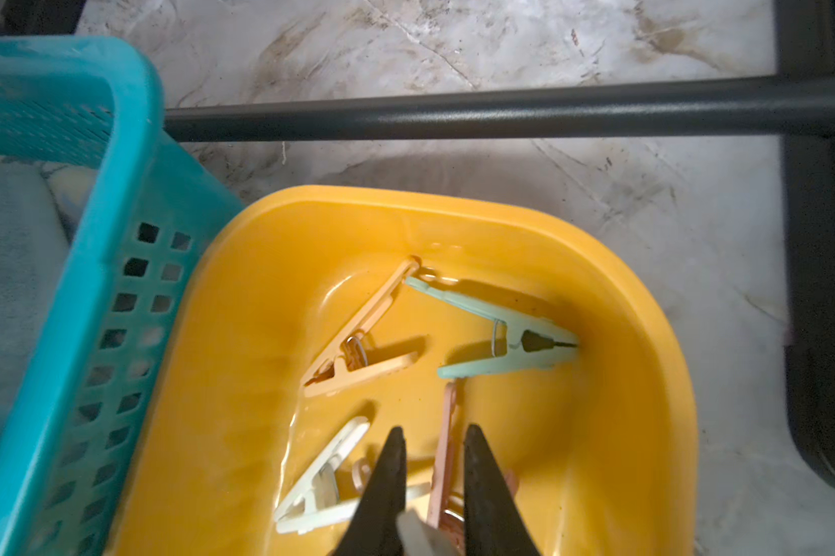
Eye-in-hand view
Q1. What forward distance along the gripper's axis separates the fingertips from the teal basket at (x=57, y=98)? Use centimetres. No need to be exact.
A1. 7 cm

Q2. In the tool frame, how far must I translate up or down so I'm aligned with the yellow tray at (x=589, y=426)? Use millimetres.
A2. down: 25 mm

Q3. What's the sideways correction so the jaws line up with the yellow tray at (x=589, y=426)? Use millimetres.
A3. right: 57 mm

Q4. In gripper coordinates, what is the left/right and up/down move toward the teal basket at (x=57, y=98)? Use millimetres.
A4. left: 143 mm, then up: 79 mm

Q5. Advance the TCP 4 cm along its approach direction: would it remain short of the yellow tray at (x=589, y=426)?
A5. no

